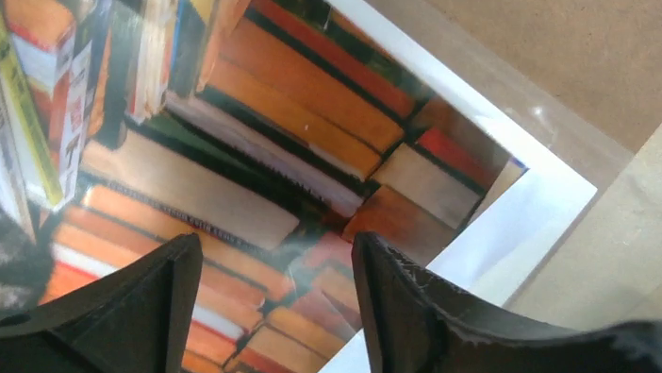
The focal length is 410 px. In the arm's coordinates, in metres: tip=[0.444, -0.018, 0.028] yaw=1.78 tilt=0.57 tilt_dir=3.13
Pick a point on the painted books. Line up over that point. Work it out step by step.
Painted books: pixel (250, 217)
Where the gripper would land: (276, 231)
Gap right in the image ~ -0.010 m
Gap up in the image ~ 0.006 m
Image right, in the arm's axes = (cos(yaw), sin(yaw)) = (cos(1.78), sin(1.78)) = (-0.208, 0.978)
Image up, in the arm's axes = (-sin(yaw), cos(yaw)) = (-0.978, -0.208)
Move = gap right * image right + gap up * image up = -0.010 * (-0.208, 0.978) + 0.006 * (-0.978, -0.208) = (-0.004, -0.011) m
New position = tip + move = (0.444, -0.018) + (-0.004, -0.011) = (0.440, -0.029) m
Distance to move = sqrt((-0.004)**2 + (-0.011)**2) = 0.012 m
Lined up before the move (within 0.02 m)? 0.012 < 0.02, so yes
